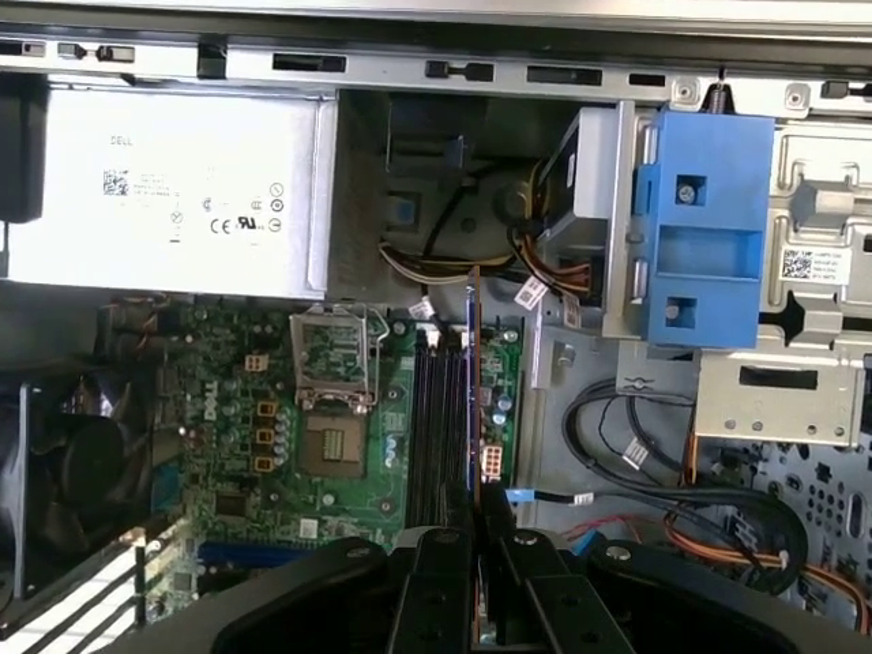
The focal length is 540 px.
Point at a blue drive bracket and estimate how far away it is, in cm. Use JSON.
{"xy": [709, 225], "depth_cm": 18.8}
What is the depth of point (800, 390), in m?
0.198
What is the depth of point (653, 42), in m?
0.183
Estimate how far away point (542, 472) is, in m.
0.364
